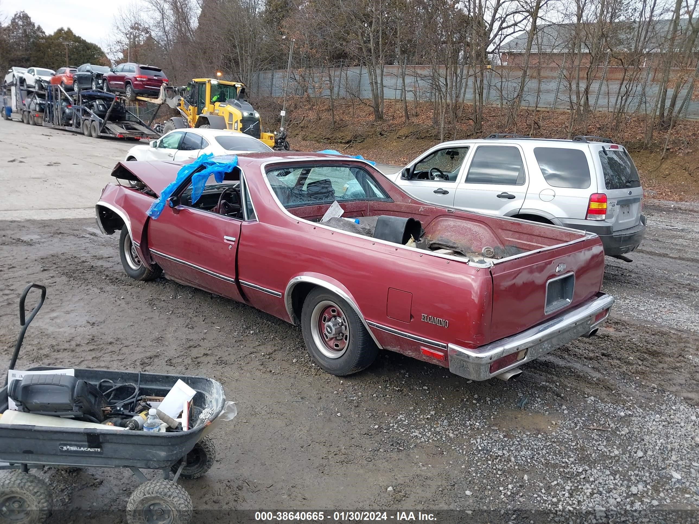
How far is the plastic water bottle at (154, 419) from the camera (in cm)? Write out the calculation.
Endpoints: (154, 408), (154, 432)
Actual size: about 12.1 cm
Size in pixels = 432 - 408 = 24 px
Focal length: about 530 px
Depth = focal length * actual size / size in pixels = 530 * 12.1 / 24 = 267.2 cm
